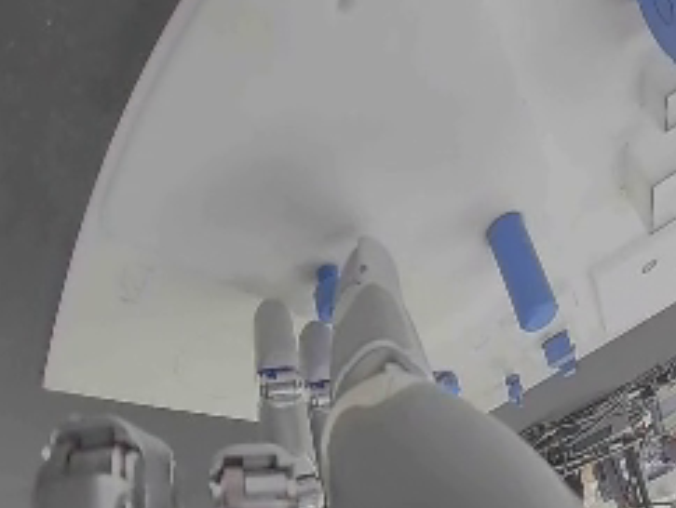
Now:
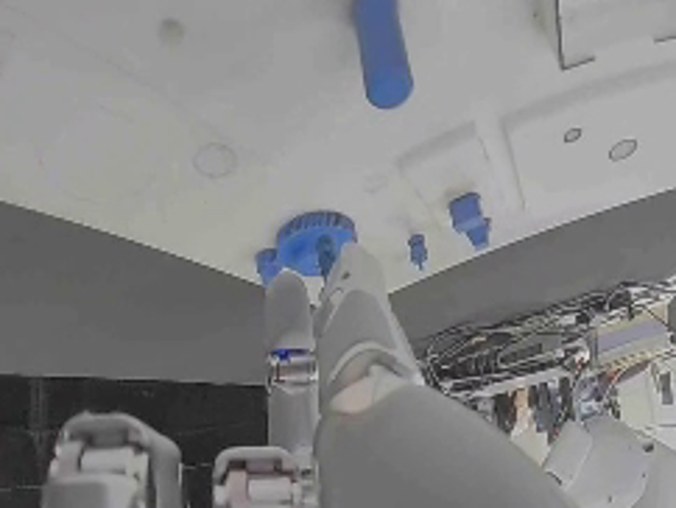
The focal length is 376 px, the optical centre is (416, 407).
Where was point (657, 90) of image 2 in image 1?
out of view
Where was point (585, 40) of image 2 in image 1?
[669, 206]
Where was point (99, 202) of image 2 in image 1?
[223, 391]
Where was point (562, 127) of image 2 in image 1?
[641, 262]
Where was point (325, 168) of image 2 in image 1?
[439, 341]
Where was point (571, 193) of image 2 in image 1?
[643, 305]
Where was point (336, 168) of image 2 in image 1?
[448, 339]
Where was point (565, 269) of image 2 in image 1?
[633, 359]
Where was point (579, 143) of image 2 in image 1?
[654, 269]
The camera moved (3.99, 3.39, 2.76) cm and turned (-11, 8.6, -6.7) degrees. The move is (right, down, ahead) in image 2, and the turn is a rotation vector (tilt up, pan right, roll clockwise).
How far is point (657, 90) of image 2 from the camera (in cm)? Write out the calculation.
Match in image 1: out of view, so can't triangulate
Estimated depth ≈ 17.0 cm
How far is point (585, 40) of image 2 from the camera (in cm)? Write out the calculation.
Match in image 1: (669, 206)
Lens distortion: too large to triangulate
Estimated depth ≈ 12.4 cm
